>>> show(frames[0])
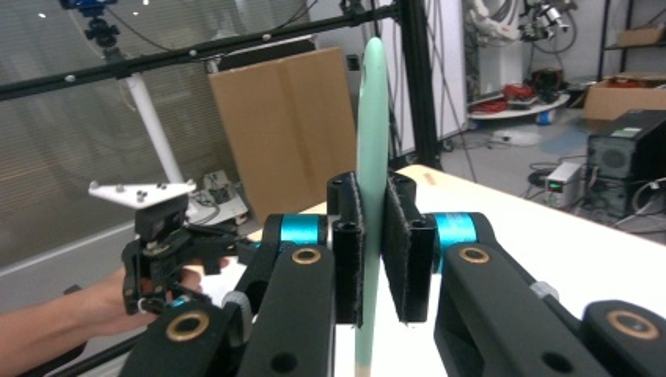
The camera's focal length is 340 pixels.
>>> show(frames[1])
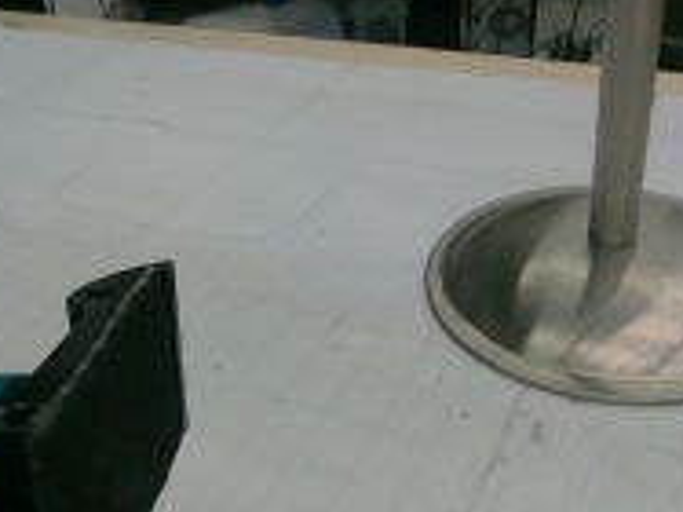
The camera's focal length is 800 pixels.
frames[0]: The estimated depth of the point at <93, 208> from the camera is 2.5 m.
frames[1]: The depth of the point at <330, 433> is 0.3 m.
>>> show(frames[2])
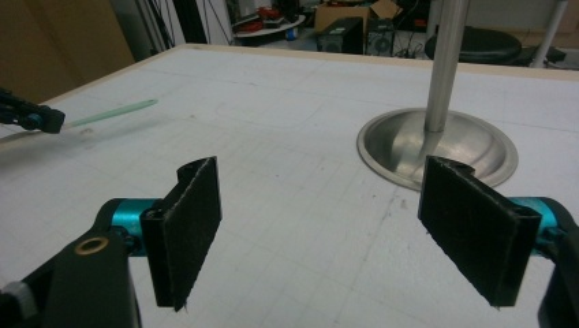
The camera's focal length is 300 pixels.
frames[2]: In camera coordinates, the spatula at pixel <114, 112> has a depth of 0.4 m.
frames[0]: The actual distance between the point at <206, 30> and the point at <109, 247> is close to 1.7 m.
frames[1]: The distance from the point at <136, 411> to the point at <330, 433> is 0.2 m.
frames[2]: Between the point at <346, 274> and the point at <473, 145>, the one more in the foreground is the point at <346, 274>.
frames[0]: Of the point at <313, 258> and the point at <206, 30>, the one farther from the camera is the point at <206, 30>.
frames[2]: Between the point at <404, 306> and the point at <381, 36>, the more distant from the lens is the point at <381, 36>.
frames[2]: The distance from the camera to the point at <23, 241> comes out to 0.3 m.
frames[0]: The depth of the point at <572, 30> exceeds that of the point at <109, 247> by 0.6 m.
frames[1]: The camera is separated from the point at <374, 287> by 0.3 m.
